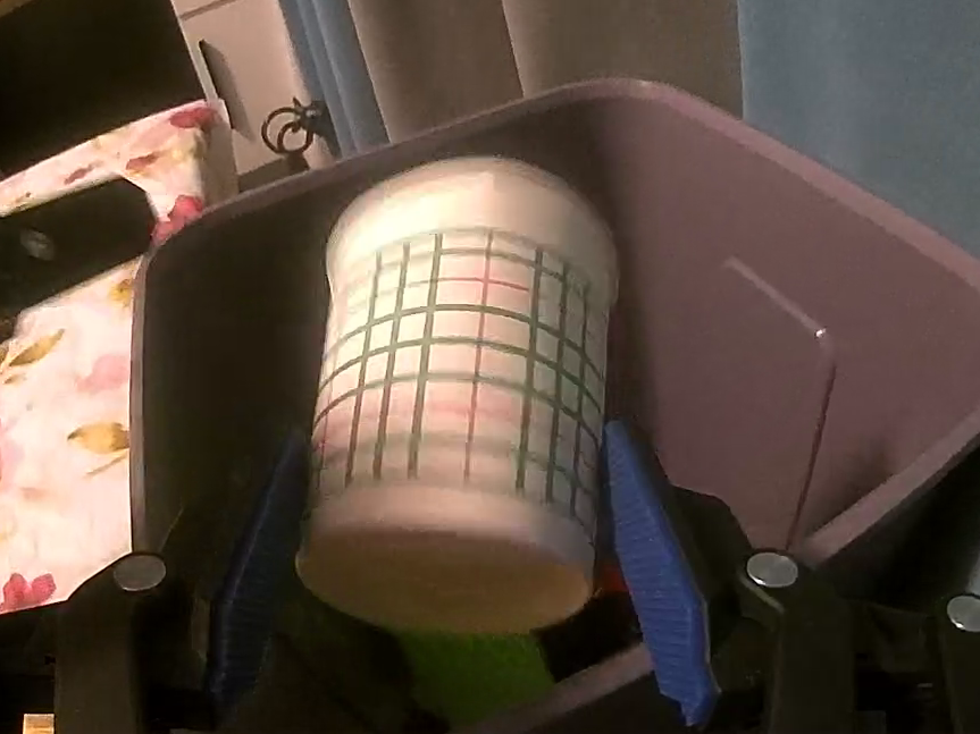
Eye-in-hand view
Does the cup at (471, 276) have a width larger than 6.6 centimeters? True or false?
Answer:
false
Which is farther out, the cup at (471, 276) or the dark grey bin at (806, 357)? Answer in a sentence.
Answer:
Checking the cup at (471, 276) against the dark grey bin at (806, 357), the farther from the camera turns out to be the dark grey bin.
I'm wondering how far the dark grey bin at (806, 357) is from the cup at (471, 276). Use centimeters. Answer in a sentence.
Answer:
Between the cup at (471, 276) and the dark grey bin at (806, 357), the distance is 18.2 centimeters.
